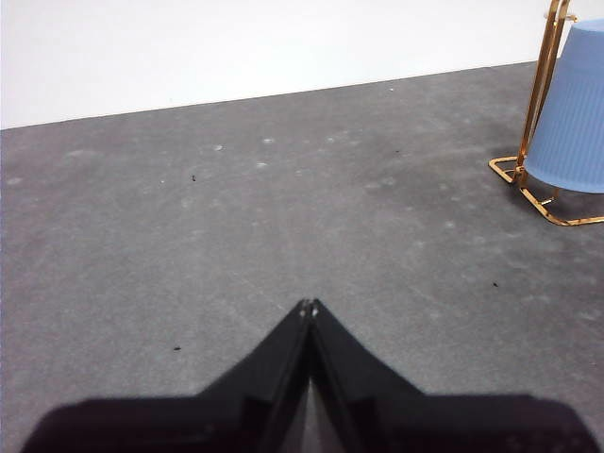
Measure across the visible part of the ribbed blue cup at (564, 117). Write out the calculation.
Physical size ≈ 10.1 cm
Endpoints: (564, 46), (564, 188)
Apparent size = 188 - 46 = 142 px
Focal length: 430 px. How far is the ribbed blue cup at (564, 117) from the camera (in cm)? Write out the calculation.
Distance from the camera = focal length × physical size / apparent size = 430 × 10.1 / 142 = 30.6 cm
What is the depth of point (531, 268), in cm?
31.4
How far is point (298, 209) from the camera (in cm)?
40.3
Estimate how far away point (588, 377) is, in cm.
23.7
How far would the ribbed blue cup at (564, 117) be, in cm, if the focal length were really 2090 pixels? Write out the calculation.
Distance from the camera = focal length × physical size / apparent size = 2090 × 10.1 / 142 = 148.7 cm
